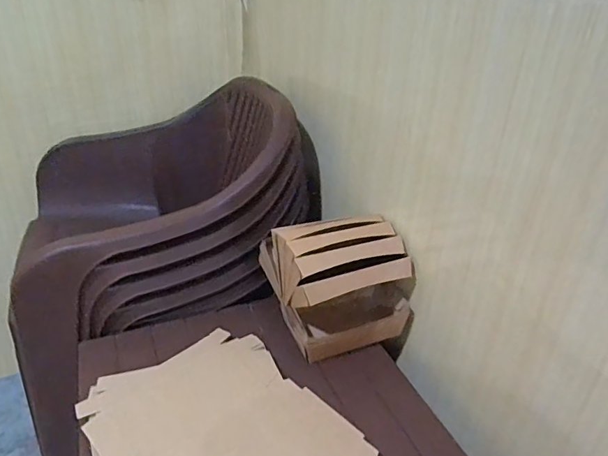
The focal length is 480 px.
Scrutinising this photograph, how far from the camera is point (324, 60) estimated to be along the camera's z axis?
3.039 ft

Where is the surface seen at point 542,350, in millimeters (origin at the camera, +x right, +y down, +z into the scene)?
(276, 142, 547)

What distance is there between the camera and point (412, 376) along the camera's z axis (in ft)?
2.548

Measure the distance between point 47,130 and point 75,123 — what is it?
71 mm

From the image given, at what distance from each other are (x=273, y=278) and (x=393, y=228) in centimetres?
21.4

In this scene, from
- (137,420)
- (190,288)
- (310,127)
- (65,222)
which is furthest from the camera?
(65,222)

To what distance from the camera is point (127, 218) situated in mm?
1214

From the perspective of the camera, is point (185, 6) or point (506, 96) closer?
point (506, 96)

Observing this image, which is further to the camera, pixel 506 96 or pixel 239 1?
pixel 239 1

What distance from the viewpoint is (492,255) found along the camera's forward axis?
0.593 meters

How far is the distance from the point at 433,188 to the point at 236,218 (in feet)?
1.120

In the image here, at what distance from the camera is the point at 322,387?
0.684 metres

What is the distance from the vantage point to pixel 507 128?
1.770 ft

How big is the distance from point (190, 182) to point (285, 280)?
0.551m

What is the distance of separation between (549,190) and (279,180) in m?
0.479

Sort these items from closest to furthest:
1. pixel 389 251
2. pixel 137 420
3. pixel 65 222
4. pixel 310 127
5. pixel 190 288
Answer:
pixel 137 420 < pixel 389 251 < pixel 190 288 < pixel 310 127 < pixel 65 222

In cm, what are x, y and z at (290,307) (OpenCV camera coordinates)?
(-2.1, 12.4, 74.3)

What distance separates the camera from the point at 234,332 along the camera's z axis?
796 mm

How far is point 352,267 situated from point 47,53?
38.02 inches

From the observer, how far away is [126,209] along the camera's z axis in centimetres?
120.3

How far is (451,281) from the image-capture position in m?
0.669

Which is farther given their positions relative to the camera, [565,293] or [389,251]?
[389,251]

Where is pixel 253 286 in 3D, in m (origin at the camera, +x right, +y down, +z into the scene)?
(-0.091, 0.105, 0.858)
